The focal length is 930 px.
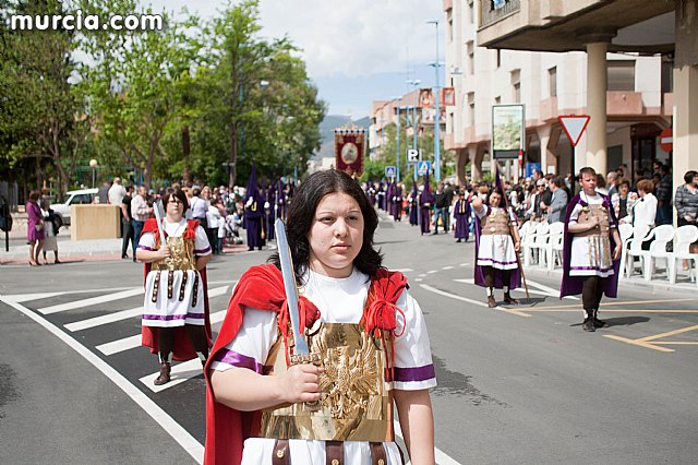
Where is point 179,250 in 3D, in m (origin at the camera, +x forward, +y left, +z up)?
(8.38, 1.53, -0.16)

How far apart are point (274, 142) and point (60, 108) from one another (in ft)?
61.6

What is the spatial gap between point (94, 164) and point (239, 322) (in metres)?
48.5

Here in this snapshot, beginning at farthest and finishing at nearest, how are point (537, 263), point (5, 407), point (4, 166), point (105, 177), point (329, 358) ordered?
point (105, 177), point (4, 166), point (537, 263), point (5, 407), point (329, 358)

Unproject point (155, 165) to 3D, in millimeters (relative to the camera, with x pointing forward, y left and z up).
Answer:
(59125, 12322, 4269)

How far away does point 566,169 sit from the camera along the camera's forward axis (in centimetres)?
5522

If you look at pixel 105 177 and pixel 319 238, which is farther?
pixel 105 177

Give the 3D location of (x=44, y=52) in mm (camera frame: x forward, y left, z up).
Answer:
(42125, 13824, 8136)

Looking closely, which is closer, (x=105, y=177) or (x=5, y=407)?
(x=5, y=407)

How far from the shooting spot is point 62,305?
587 inches

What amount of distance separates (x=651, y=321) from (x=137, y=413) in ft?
23.9

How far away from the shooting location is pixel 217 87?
51.4 m

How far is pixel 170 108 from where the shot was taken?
43250 millimetres

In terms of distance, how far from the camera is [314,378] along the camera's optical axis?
8.86ft

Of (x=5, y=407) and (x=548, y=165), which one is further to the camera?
(x=548, y=165)

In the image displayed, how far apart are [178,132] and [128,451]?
53.3 metres

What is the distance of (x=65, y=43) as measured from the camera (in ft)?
139

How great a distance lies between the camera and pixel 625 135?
47188 mm

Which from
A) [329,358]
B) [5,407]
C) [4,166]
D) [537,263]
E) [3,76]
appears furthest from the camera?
[4,166]

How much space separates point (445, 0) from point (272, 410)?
2577 inches

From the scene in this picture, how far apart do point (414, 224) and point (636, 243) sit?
27512 mm

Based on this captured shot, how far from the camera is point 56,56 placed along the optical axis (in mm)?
42531

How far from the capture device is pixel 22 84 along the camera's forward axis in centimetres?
4172
